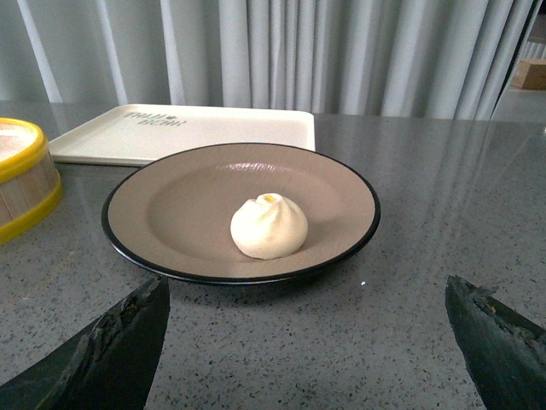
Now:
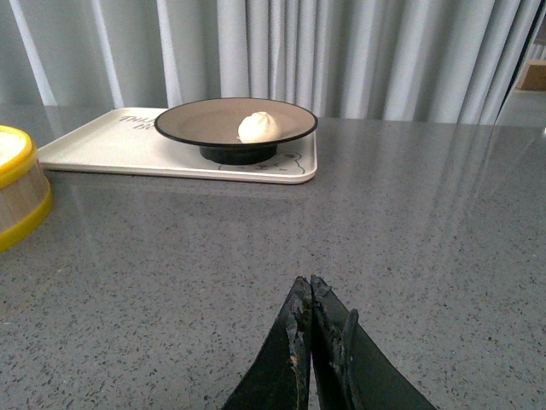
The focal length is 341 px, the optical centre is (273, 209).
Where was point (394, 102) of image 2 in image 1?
[392, 99]
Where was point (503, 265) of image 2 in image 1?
[492, 248]
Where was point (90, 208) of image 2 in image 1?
[99, 198]
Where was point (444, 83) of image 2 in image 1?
[440, 80]
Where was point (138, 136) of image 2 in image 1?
[143, 131]
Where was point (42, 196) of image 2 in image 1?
[53, 185]
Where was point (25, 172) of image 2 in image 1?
[38, 161]
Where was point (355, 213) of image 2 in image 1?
hidden
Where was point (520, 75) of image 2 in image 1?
[515, 72]
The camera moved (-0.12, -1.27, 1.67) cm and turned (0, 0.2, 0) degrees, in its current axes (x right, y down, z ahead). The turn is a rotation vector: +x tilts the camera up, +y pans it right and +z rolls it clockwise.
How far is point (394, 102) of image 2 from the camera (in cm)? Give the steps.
In image 1: (392, 99)
Lens distortion: small
Corrected for the turn = (392, 99) rotated by (0, -0.2, 0) degrees = (391, 99)
Parallax in x = 391 - 394 = -3 px, too small to triangulate
Depth by eye ≈ 68.3 cm
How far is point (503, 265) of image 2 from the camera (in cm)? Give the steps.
In image 1: (492, 248)
Lens distortion: small
Corrected for the turn = (492, 248) rotated by (0, -0.2, 0) degrees = (490, 248)
Parallax in y = 248 - 265 = -17 px
Pixels from centre = 248 - 209 = 39 px
Depth = (focal length * move down - pixels from centre * move ahead) / parallax = (341 * (-1.27) - 39 * 1.67) / (-17) = (-433.07 - 65.13) / (-17) = -498.2 / (-17) = 29.3 cm
